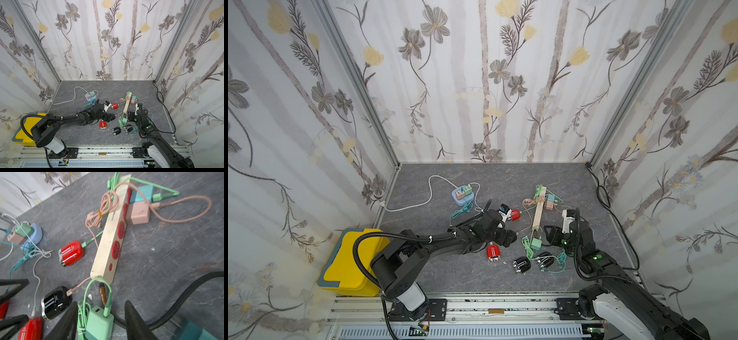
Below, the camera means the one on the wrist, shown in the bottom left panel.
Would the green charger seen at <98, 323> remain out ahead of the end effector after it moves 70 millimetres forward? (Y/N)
N

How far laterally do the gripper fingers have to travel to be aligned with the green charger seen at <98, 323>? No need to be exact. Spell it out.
Left three millimetres

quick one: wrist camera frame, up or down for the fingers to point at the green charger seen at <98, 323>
Down

